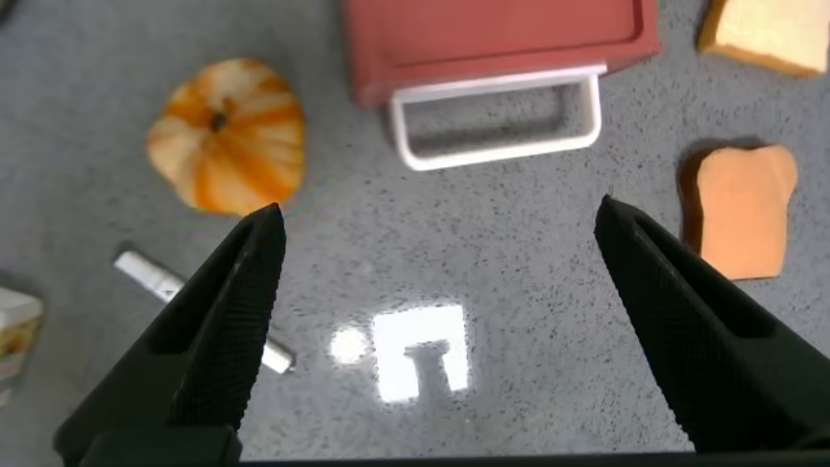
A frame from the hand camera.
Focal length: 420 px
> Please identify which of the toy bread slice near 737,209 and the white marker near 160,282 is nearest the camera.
The white marker
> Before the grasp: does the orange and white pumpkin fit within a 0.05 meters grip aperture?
No
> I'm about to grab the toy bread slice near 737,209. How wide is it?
Around 0.083 meters
